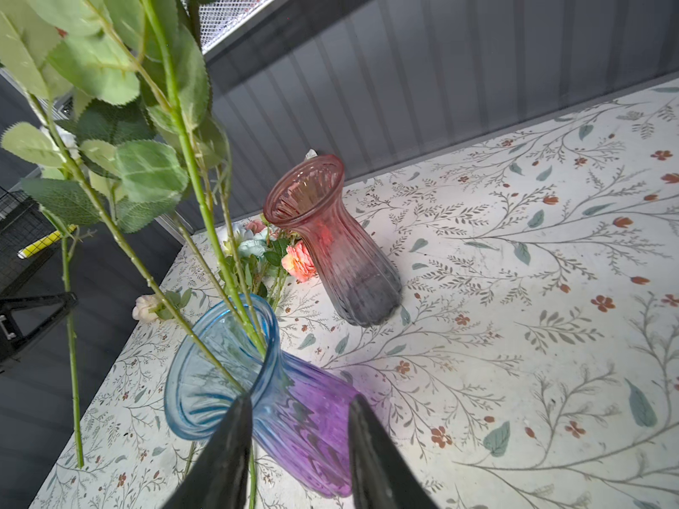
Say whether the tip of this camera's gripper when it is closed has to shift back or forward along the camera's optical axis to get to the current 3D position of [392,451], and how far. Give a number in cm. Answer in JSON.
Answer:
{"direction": "back", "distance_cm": 2.0}

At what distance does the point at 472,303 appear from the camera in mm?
384

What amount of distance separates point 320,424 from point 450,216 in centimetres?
35.9

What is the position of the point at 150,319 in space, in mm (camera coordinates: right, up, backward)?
(-468, -150, -650)

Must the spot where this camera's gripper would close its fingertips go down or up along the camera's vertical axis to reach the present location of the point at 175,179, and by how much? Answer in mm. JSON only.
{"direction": "up", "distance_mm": 89}

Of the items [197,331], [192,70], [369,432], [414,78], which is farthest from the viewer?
[414,78]

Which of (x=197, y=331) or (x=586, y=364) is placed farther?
(x=586, y=364)

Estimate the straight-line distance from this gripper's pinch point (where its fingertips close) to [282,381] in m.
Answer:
0.129

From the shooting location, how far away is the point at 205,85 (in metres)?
0.144

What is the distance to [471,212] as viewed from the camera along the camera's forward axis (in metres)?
0.470

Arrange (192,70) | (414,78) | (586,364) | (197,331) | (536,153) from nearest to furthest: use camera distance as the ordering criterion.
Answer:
(192,70) → (197,331) → (586,364) → (536,153) → (414,78)

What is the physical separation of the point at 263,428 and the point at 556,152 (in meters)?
0.527

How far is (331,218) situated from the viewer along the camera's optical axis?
301 mm

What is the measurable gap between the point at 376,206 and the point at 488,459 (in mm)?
395

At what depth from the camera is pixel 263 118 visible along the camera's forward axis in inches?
24.01

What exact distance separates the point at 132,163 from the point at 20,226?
70.2cm

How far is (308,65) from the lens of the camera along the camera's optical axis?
1.720 feet

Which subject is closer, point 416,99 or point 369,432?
point 369,432

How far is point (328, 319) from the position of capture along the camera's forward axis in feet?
1.507

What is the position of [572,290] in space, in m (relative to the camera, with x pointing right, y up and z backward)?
(0.249, -0.036, -0.350)

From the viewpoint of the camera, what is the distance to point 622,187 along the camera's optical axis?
0.398 meters

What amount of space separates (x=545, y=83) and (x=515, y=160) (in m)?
0.141

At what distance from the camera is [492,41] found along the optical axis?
0.481 m

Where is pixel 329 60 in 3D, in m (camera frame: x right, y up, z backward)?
(-0.020, 0.332, -0.517)

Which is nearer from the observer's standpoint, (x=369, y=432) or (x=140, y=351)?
(x=369, y=432)

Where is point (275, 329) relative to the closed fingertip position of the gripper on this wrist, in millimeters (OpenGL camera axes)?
(-30, 0, -99)

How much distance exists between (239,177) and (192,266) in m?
0.266
